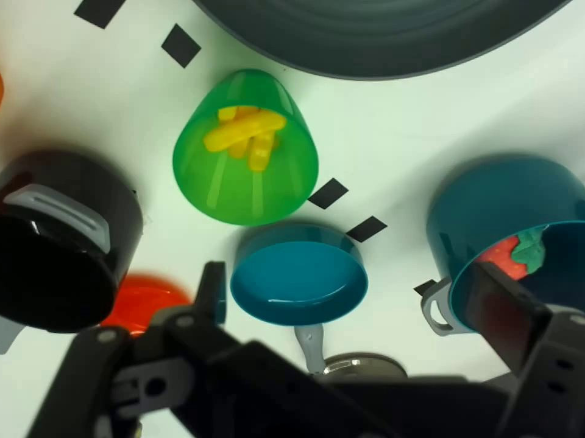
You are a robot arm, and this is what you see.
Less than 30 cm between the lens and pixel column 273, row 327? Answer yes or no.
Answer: No.
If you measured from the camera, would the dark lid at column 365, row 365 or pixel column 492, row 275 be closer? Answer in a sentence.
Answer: Of the dark lid at column 365, row 365 and pixel column 492, row 275, the camera is closer to pixel column 492, row 275.
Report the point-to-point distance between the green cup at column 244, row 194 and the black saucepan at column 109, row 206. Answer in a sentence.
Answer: The direct distance between the green cup at column 244, row 194 and the black saucepan at column 109, row 206 works out to 9.3 cm.
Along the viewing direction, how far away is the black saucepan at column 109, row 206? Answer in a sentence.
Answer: The camera sees the black saucepan at column 109, row 206 at a depth of 29.0 cm.
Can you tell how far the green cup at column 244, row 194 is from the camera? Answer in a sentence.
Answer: The camera sees the green cup at column 244, row 194 at a depth of 27.7 cm.
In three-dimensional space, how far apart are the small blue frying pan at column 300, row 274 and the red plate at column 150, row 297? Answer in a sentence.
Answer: Between the small blue frying pan at column 300, row 274 and the red plate at column 150, row 297, the distance is 14.4 cm.
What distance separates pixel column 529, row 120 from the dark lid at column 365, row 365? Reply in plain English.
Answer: Straight-line distance, pixel column 529, row 120 to the dark lid at column 365, row 365: 30.5 cm.
